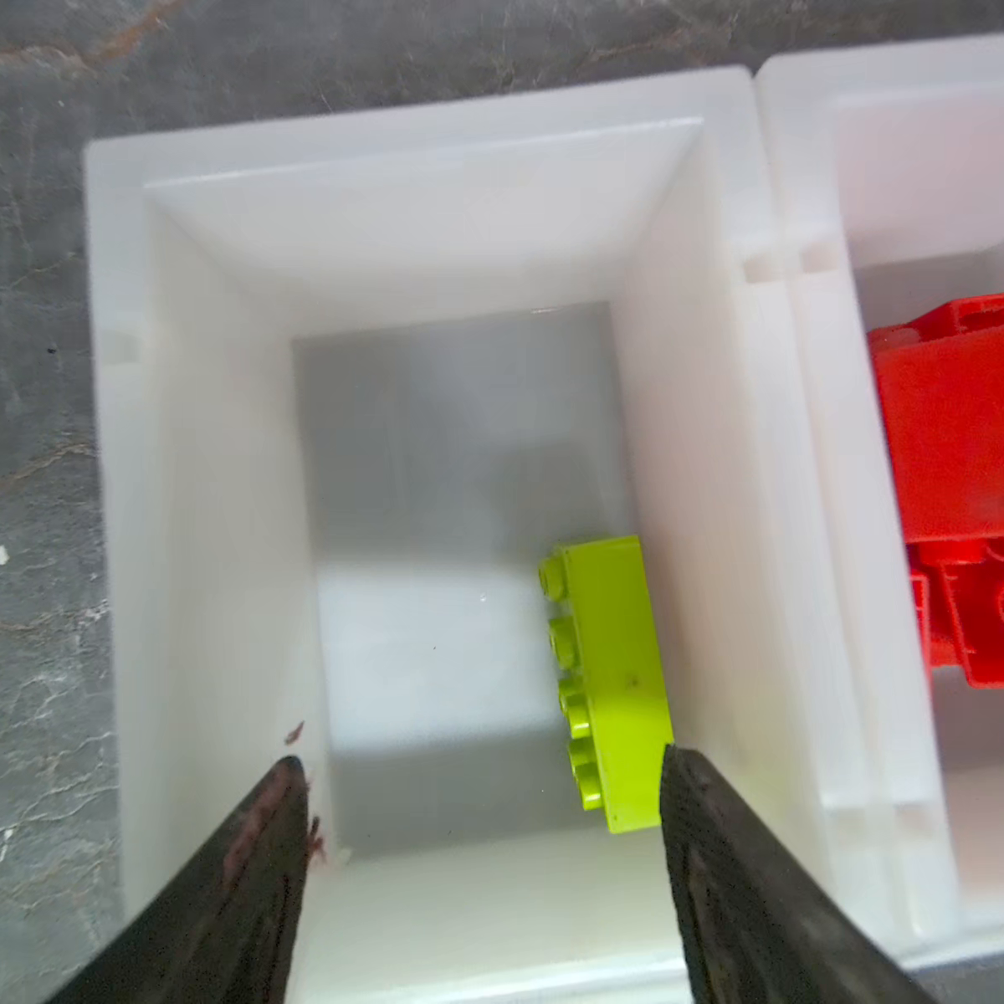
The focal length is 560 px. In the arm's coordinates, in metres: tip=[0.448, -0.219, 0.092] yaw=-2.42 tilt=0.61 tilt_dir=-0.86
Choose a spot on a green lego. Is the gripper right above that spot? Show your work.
Green lego: pixel (593, 576)
Going straight down, the gripper lands at: (482, 702)
Error right in the image ≈ 0.028 m
Error up in the image ≈ 0.034 m
Image right, in the arm's axes = (cos(yaw), sin(yaw)) = (cos(-2.42), sin(-2.42)) = (-0.751, -0.661)
Image up, in the arm's axes = (-sin(yaw), cos(yaw)) = (0.661, -0.751)
Move = error right * image right + error up * image up = 0.028 * (-0.751, -0.661) + 0.034 * (0.661, -0.751) = (0.001, -0.044) m
Target = tip + move = (0.448, -0.219) + (0.001, -0.044) = (0.449, -0.263) m
Length of the move = sqrt(0.001^2 + (-0.044)^2) = 0.044 m
Lined up (within 0.02 m)? 0.044 >= 0.02, so no
